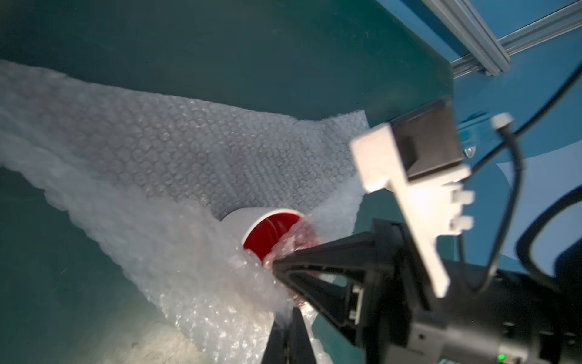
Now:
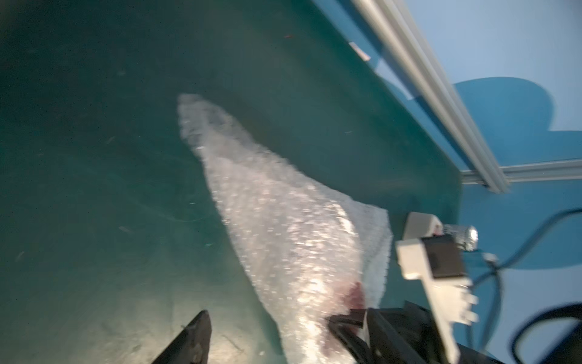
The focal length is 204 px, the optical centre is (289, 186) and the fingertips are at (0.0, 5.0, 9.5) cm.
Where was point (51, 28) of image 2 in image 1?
out of view
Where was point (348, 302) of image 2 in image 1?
[300, 240]
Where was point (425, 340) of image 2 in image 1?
[400, 267]
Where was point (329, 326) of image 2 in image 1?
[279, 278]
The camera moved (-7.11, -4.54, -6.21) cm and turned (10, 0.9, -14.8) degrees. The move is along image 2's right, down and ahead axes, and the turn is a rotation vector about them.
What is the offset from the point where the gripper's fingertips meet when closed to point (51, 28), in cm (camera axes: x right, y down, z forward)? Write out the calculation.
Match in image 1: out of view, so can't triangulate
Depth by eye ≈ 15.6 cm
Right of the camera ≈ -18.2 cm
Down from the camera ≈ -11.4 cm
From the fingertips = (right, down, depth) - fingertips = (-18.2, -11.4, 15.6) - (0.0, 5.0, 9.5) = (-18.2, -16.4, 6.1) cm
Is that point where the fingertips would close? no
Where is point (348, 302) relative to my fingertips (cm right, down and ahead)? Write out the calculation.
Match in image 1: (300, 240)
Lens distortion: small
With the camera's turn undone = (300, 240) rotated by (-10, -0.9, 14.8) degrees = (278, 281)
Parallax in x = 278 - 348 = -70 px
Pixels from centre = 278 - 289 = -11 px
Depth = (focal length · move right - pixels from centre · move ahead) / parallax = (204 · (-7.11) - (-11) · (-6.21)) / (-70) = (-1450.44 - 68.31) / (-70) = -1518.75 / (-70) = 21.7 cm
Right of the camera ≈ 6.3 cm
Down from the camera ≈ 11.5 cm
From the fingertips = (right, down, depth) - fingertips = (6.3, 11.5, 21.7) - (0.0, 5.0, 9.5) = (6.3, 6.5, 12.2) cm
Is that point where the fingertips would close? no
